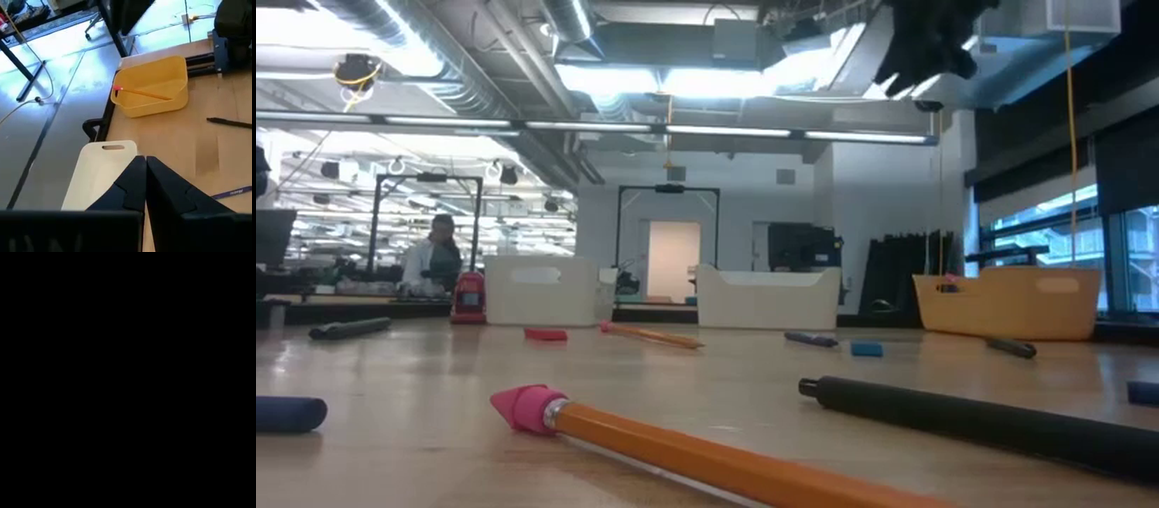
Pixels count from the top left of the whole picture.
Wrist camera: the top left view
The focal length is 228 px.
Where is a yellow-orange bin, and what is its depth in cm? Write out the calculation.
Pixel: (151, 87)
Edges: (110, 94), (187, 80)
Span in the image = sqrt((187 - 110)^2 + (94 - 80)^2) = 78 px
Actual span ≈ 21.9 cm
Distance = focal length * actual span / span in the image = 228 * 21.9 / 78 = 64.0 cm
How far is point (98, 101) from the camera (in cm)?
214.1
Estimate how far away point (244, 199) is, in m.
0.411
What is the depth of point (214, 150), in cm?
49.2
